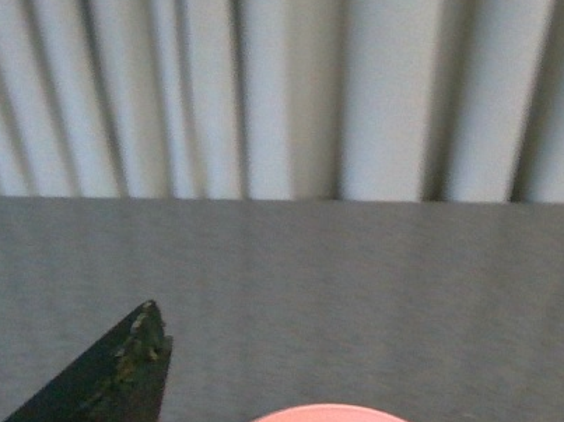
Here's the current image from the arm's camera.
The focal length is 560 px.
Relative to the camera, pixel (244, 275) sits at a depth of 561 mm.
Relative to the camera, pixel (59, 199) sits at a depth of 670 mm.
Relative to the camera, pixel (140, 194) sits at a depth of 662 mm.
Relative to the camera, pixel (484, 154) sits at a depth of 618 mm.
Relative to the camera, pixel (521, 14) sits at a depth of 531 mm.
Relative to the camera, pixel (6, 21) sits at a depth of 542 mm.
